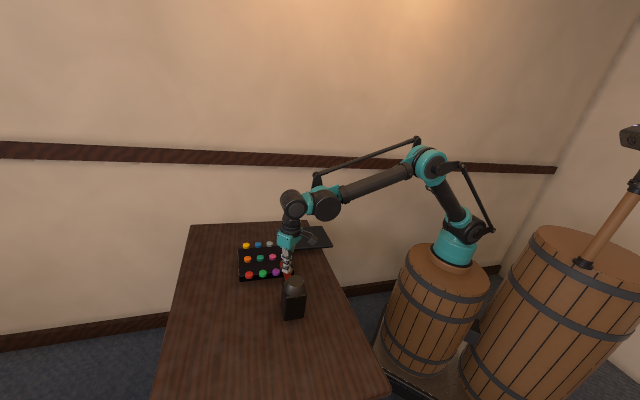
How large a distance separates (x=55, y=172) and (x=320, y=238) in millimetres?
1132

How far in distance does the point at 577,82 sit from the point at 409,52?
52.31 inches

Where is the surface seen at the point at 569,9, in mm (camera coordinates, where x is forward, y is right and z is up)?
(1403, 1382, 1055)

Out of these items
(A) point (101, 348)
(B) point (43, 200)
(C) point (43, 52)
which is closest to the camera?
(C) point (43, 52)

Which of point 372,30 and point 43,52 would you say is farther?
point 372,30

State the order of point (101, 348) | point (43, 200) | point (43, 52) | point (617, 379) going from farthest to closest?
point (617, 379) > point (101, 348) > point (43, 200) > point (43, 52)

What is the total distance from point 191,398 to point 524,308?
116.6 centimetres

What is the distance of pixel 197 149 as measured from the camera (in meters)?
1.146

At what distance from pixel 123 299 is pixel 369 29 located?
1848 mm

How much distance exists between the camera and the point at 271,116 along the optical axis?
117.9 centimetres

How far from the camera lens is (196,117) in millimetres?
1087

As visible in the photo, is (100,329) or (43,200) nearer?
(43,200)

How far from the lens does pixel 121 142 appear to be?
1.045 meters

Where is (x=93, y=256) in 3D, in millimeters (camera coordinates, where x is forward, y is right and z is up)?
(1220, -1091, -272)

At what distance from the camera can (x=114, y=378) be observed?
4.055ft

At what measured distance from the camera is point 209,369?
2.192 ft

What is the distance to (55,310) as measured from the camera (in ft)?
4.214

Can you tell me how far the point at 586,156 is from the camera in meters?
1.817

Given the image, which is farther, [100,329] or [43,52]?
[100,329]

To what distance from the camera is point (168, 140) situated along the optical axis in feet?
3.590

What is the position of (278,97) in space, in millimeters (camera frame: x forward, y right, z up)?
(1151, -188, 466)

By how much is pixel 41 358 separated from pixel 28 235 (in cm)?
67.7

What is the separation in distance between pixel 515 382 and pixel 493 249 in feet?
4.830
